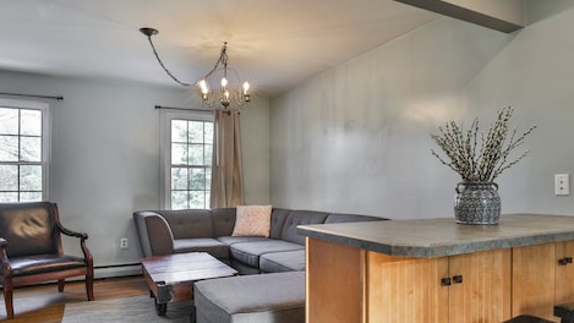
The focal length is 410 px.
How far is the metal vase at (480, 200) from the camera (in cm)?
178.5
